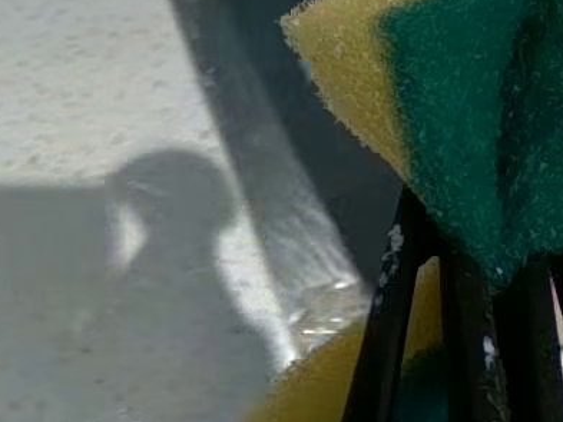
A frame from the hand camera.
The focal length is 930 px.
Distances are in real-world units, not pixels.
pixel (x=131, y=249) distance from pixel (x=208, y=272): 3 cm
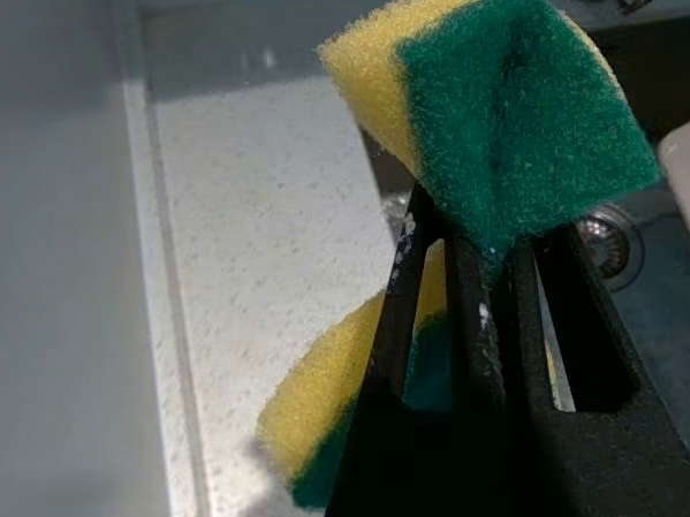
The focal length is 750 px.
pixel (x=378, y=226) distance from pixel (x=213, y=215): 10 cm
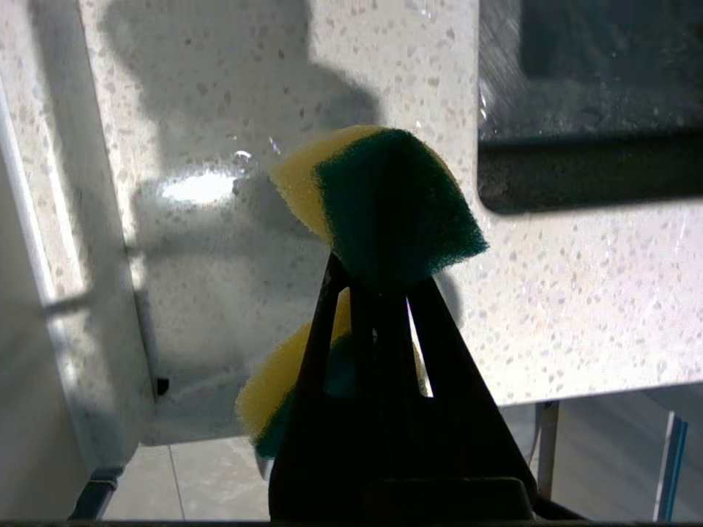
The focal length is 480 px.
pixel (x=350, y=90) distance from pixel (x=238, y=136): 5 cm
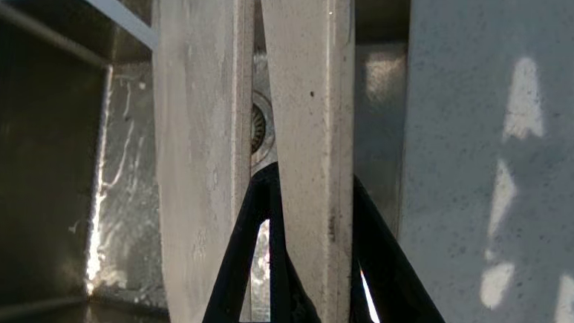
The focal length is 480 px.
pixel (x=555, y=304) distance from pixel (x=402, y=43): 37 cm
